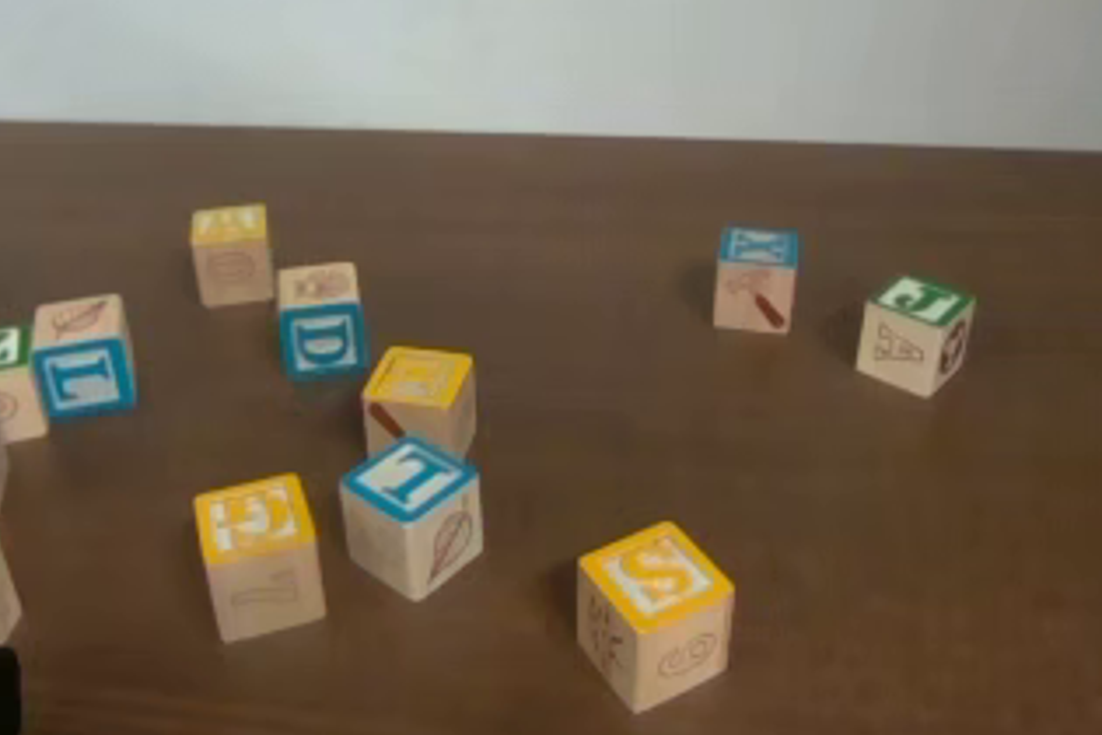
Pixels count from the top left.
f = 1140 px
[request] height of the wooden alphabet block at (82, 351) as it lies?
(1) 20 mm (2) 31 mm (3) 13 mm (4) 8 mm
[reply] (2)
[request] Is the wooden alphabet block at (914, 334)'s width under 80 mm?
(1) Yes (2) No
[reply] (1)
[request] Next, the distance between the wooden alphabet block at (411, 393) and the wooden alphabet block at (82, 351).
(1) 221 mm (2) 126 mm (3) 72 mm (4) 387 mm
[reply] (2)
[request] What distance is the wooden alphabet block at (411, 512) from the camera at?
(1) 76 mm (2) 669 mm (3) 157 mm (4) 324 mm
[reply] (4)
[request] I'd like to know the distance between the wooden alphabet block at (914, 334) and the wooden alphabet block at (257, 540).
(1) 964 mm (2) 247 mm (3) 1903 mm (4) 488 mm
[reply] (2)
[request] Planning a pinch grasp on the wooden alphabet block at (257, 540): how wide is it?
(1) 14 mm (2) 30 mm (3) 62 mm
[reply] (2)
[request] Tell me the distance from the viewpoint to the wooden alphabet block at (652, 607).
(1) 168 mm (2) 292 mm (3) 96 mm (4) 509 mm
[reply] (2)
